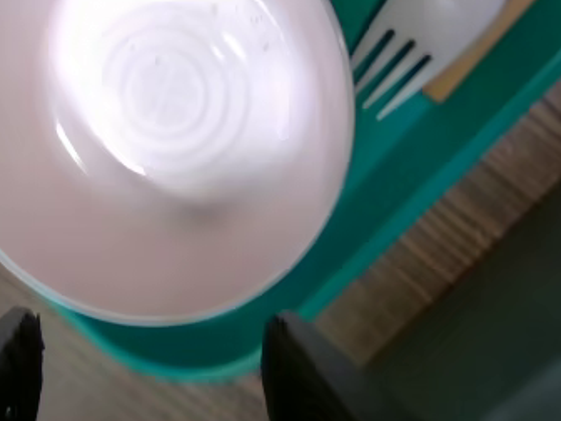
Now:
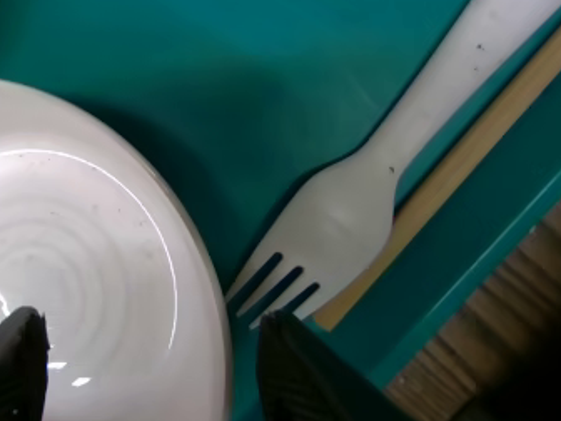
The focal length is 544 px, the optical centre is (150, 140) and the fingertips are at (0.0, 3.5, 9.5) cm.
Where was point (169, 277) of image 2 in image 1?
[286, 68]
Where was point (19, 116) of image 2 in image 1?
out of view
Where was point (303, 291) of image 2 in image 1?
[416, 63]
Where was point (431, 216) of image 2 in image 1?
out of view
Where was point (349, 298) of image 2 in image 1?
[460, 70]
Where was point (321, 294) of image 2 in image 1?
[432, 66]
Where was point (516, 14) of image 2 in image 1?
out of view
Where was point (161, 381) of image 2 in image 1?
[274, 170]
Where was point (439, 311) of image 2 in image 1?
[546, 76]
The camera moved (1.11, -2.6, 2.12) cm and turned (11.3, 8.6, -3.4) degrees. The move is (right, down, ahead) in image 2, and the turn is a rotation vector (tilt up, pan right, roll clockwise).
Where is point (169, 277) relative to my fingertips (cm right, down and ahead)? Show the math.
Same point in image 1: (286, 68)
Lens distortion: small
With the camera's turn undone = (286, 68) rotated by (-11.3, -8.6, 3.4) degrees = (202, 182)
Parallax in y = 182 - 277 = -95 px
Pixels from centre = 182 - 140 = 42 px
Depth = (focal length × move down - pixels from centre × move ahead) / parallax = (544 × (-2.6) - 42 × 2.12) / (-95) = (-1414.4 - 89.04) / (-95) = -1503.44 / (-95) = 15.8 cm
Right of the camera = (x - centre x) × depth / focal length = (169 - 150) × 15.8 / 544 = 0.6 cm
Down from the camera = (y - centre y) × depth / focal length = (277 - 140) × 15.8 / 544 = 4.0 cm
Offset = (right, down, depth) - fingertips = (0.6, 4.0, 15.8) - (0.0, 3.5, 9.5) = (0.6, 0.5, 6.3) cm
Between the fingers? no
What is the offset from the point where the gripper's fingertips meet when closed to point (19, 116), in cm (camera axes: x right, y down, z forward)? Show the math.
Same point in image 1: out of view, so can't triangulate
Depth ≈ 13.3 cm
Right of the camera = (x - centre x) × depth / focal length = (19 - 150) × 13.3 / 544 = -3.2 cm
Down from the camera = (y - centre y) × depth / focal length = (116 - 140) × 13.3 / 544 = -0.6 cm
Offset = (right, down, depth) - fingertips = (-3.2, -0.6, 13.3) - (0.0, 3.5, 9.5) = (-3.2, -4.1, 3.8) cm
Between the fingers? no
